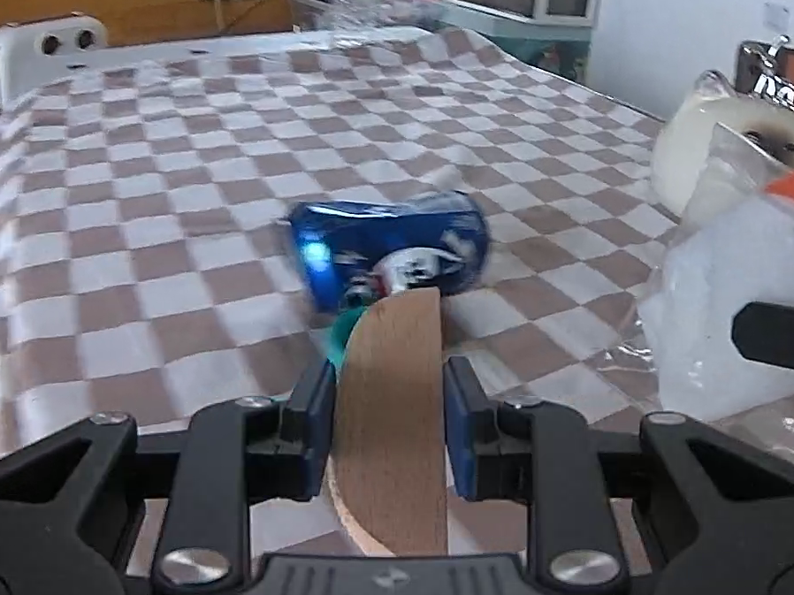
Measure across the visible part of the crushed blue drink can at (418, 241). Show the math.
True size ≈ 10.1 cm
Endpoints: (296, 263), (489, 229)
Apparent size = √((489 − 296)² + (263 − 229)²) = 196 px
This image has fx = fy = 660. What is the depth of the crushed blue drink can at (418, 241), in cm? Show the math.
Depth = focal length × true size / apparent size = 660 × 10.1 / 196 = 34.0 cm
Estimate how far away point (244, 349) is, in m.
0.314
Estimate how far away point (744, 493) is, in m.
0.078
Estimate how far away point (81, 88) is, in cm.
66.8
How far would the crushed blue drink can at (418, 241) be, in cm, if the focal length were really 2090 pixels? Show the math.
Depth = focal length × true size / apparent size = 2090 × 10.1 / 196 = 107.7 cm
